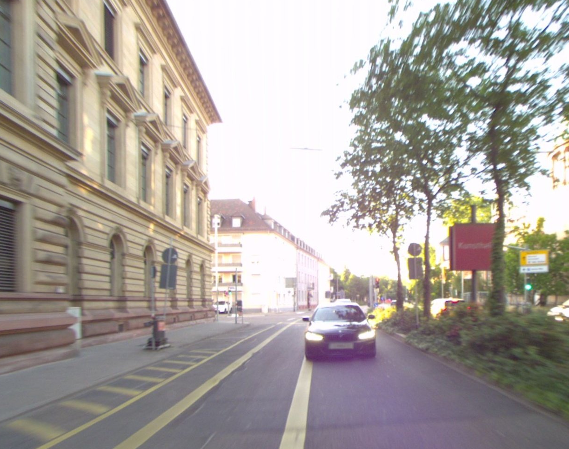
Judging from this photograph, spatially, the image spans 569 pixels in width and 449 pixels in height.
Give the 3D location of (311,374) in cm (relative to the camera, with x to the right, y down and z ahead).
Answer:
(63, 333, 905)

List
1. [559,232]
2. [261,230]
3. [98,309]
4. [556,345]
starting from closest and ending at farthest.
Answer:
1. [556,345]
2. [98,309]
3. [559,232]
4. [261,230]

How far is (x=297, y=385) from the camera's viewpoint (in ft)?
26.4

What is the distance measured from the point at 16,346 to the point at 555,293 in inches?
1361

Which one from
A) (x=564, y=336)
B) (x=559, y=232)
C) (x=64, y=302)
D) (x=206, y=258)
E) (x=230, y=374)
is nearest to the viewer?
(x=564, y=336)

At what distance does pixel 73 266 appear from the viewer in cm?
1524

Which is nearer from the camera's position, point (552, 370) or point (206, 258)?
point (552, 370)

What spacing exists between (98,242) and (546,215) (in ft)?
126

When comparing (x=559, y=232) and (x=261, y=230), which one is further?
(x=261, y=230)

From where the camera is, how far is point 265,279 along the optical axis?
58962 millimetres

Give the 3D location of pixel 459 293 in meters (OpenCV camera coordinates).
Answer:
(25.02, 9.48, 56.76)

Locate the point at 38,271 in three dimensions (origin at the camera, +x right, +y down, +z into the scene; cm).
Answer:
(-605, 128, 1145)

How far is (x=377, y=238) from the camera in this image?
903 inches

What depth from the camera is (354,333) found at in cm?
1074

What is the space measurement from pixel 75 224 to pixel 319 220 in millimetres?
10825

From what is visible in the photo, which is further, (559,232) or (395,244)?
(559,232)

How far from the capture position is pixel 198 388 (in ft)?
27.4

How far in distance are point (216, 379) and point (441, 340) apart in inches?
243

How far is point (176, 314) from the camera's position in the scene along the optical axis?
24369 mm

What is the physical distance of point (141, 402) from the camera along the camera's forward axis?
742 cm

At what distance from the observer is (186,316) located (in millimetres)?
26036

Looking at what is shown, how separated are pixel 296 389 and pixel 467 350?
3569 millimetres

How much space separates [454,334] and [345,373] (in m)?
3.09
